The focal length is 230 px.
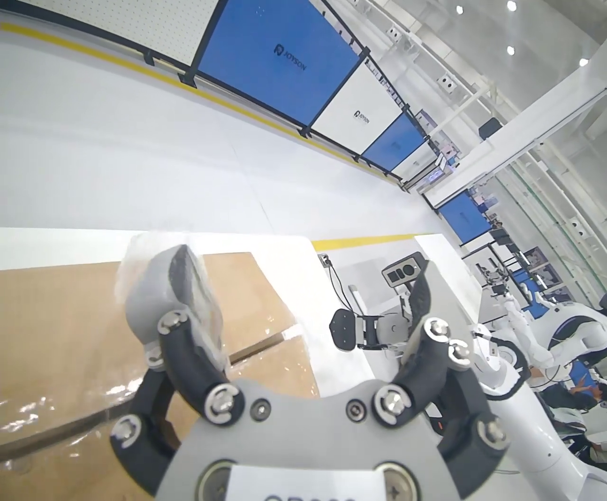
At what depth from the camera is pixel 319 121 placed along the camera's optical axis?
2.90 meters

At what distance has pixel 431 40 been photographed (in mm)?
4833

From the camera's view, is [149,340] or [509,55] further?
[509,55]

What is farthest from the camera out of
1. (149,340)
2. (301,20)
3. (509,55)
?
(509,55)

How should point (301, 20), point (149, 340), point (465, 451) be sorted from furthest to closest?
1. point (301, 20)
2. point (149, 340)
3. point (465, 451)

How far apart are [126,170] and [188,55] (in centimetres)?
129.9

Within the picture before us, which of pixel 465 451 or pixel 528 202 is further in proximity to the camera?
pixel 528 202

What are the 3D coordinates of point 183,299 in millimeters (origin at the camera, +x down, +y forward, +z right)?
(18, 80, -45)

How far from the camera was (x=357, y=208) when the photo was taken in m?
2.84

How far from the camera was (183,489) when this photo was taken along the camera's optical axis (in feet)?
0.14

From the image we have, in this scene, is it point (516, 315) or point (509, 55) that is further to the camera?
point (509, 55)

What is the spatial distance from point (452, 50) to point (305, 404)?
733.1cm

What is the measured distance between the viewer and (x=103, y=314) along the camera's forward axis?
0.17 metres

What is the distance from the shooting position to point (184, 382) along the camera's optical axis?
0.06 meters

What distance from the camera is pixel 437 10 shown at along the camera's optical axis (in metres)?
4.54

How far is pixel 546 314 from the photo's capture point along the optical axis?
1.26 m

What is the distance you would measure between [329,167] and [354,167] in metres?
0.86

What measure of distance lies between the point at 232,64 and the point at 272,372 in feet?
8.21

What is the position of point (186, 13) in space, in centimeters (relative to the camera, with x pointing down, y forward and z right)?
(-167.7, 146.1, -86.8)

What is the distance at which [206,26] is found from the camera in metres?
1.58

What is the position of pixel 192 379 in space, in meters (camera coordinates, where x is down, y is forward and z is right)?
(0.037, 0.064, -0.034)

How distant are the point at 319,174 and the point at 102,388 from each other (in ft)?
8.78

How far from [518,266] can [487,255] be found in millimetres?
3605
